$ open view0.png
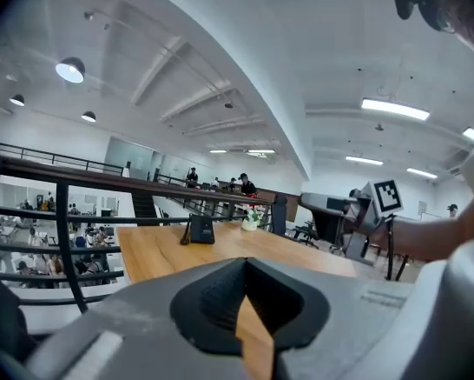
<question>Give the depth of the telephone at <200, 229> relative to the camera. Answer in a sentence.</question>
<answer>That's 2.2 ft.</answer>
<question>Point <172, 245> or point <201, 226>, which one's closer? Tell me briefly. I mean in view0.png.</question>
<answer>Closer: point <172, 245></answer>
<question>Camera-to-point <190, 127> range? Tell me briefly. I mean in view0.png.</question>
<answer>Somewhere near 20.2 ft.</answer>
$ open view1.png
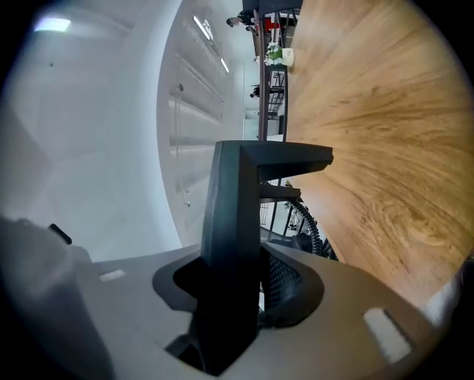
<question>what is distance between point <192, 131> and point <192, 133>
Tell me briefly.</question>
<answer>Close to 0.3 ft.</answer>
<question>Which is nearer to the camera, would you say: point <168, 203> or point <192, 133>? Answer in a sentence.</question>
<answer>The nearer one is point <168, 203>.</answer>
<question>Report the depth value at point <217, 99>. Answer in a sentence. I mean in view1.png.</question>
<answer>I'd estimate 17.9 ft.</answer>
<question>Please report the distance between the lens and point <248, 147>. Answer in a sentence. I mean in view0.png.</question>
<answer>Its depth is about 19.7 ft.</answer>
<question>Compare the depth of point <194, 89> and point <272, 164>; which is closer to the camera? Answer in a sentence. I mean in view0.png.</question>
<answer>Point <194, 89> is closer.</answer>
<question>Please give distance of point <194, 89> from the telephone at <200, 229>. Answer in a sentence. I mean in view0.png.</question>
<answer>I'd say 14.3 ft.</answer>
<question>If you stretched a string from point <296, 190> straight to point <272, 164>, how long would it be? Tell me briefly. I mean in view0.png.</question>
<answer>approx 5.5 ft</answer>
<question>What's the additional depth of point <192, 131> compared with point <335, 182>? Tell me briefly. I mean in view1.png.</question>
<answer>12.3 ft more distance.</answer>
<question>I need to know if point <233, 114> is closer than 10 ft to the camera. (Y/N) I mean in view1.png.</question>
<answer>N.</answer>
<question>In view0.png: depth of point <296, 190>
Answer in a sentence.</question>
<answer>Its depth is about 18.0 ft.</answer>
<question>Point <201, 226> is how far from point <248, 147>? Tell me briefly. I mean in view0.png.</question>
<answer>Around 19.0 ft.</answer>
